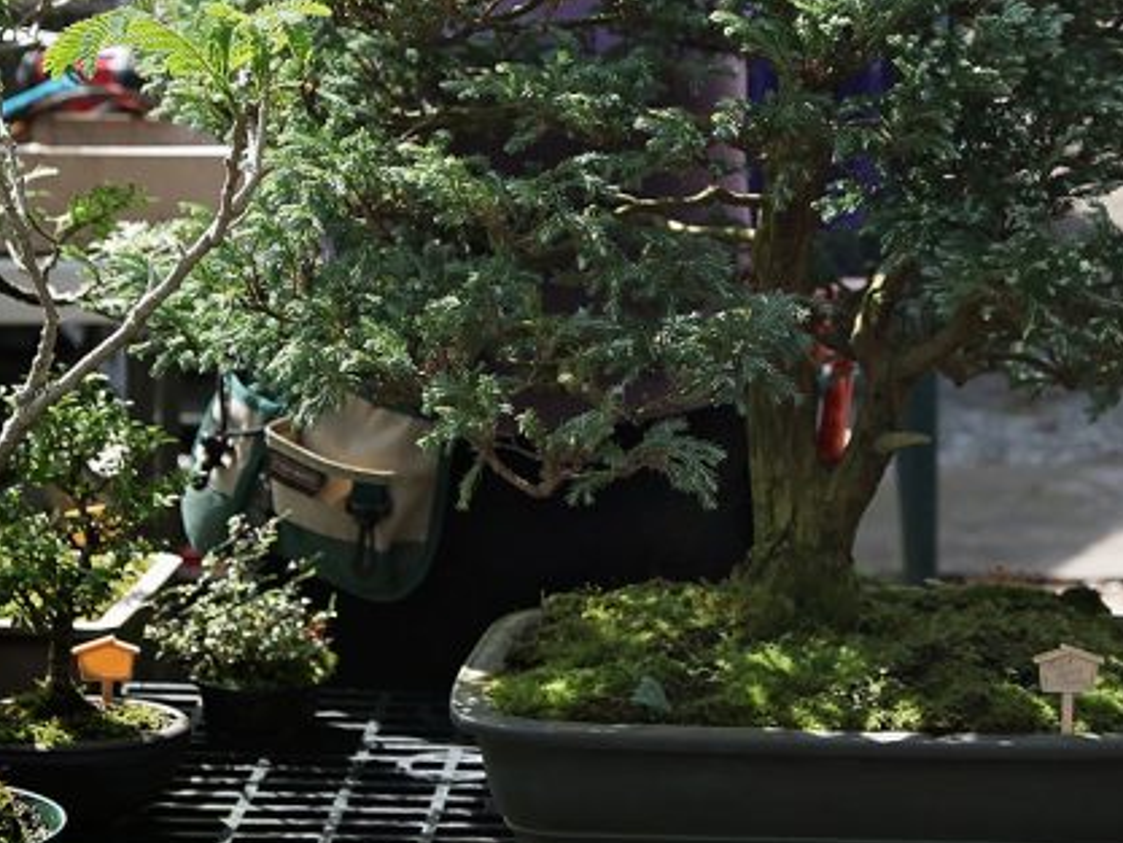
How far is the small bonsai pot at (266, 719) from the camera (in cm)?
287.3
